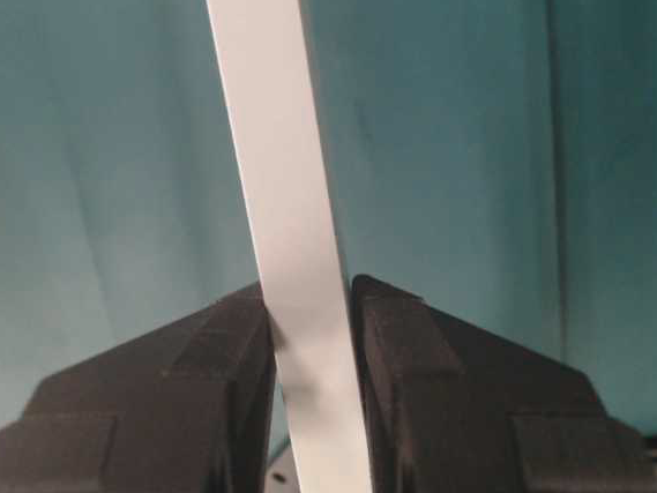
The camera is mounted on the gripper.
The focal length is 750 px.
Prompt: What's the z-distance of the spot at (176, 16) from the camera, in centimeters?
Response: 49.4 centimeters

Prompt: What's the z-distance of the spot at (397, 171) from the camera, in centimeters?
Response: 52.0 centimeters

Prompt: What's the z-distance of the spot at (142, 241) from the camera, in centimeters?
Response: 54.2 centimeters

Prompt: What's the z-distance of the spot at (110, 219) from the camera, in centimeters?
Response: 53.8 centimeters

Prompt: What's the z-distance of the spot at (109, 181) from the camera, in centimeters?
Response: 53.0 centimeters

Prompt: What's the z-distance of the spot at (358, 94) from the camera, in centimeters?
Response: 50.8 centimeters

